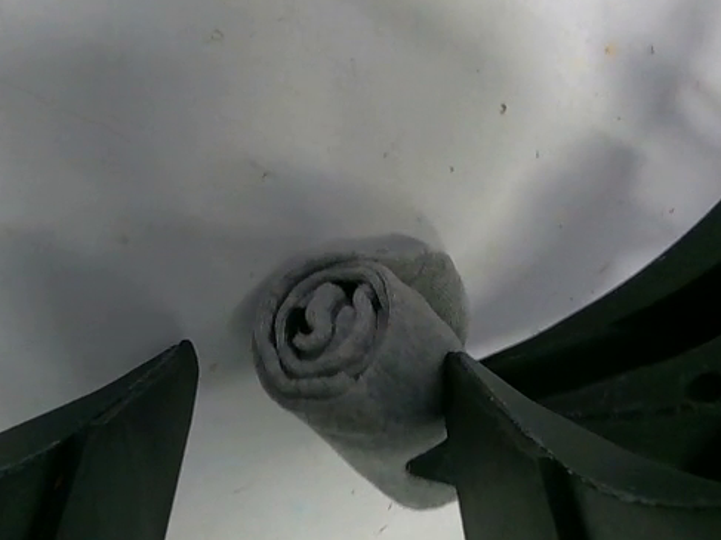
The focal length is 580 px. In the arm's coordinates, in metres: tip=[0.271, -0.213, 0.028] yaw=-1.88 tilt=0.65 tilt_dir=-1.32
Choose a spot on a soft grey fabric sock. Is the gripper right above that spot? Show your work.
Soft grey fabric sock: at (359, 321)
Going straight down, the gripper lands at: (318, 361)
Gap right in the picture ~ 0.009 m
Gap up in the picture ~ 0.011 m
Picture right, in the arm's axes = (cos(yaw), sin(yaw)) = (cos(-1.88), sin(-1.88)) = (-0.304, -0.953)
Picture up, in the arm's axes = (-sin(yaw), cos(yaw)) = (0.953, -0.304)
Move = gap right * picture right + gap up * picture up = 0.009 * (-0.304, -0.953) + 0.011 * (0.953, -0.304) = (0.008, -0.012) m
New position = tip + move = (0.271, -0.213) + (0.008, -0.012) = (0.279, -0.225) m
Distance to move = sqrt(0.008**2 + (-0.012)**2) = 0.014 m
Lined up (within 0.02 m)? 0.014 < 0.02, so yes
